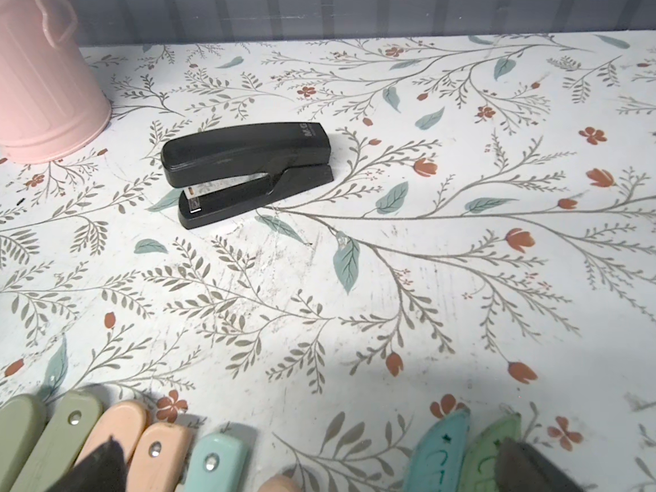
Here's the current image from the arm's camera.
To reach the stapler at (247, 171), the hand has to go left.
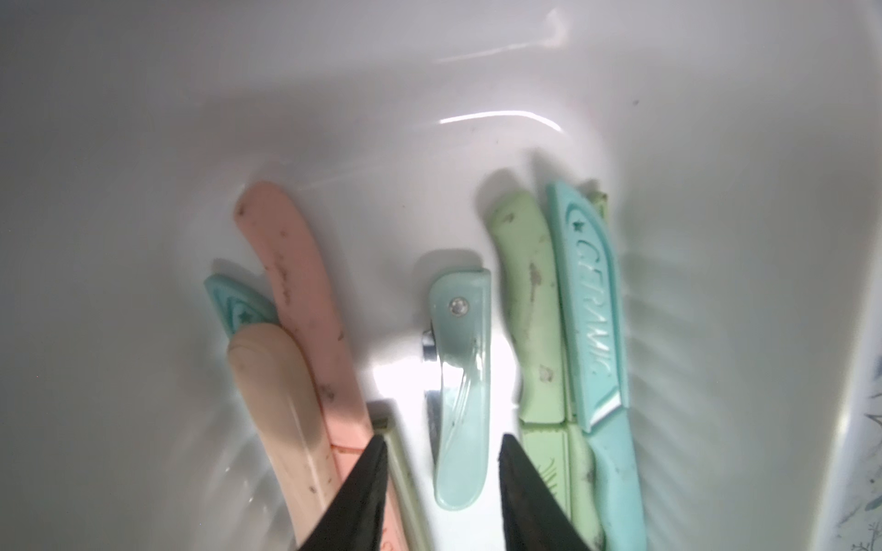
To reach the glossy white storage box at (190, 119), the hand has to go left.
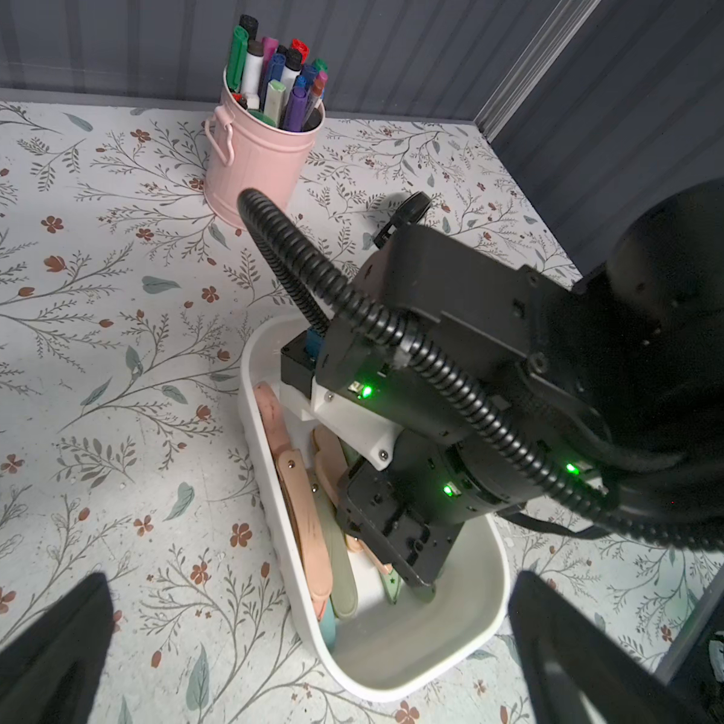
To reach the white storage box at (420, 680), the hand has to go right.
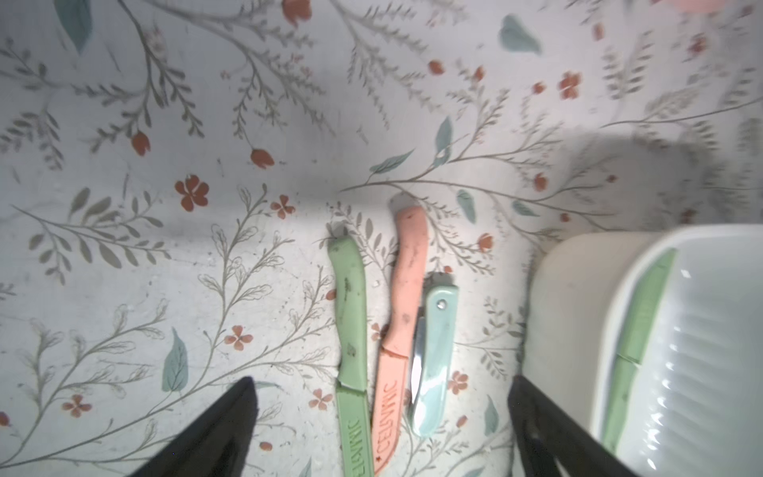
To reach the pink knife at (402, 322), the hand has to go right.
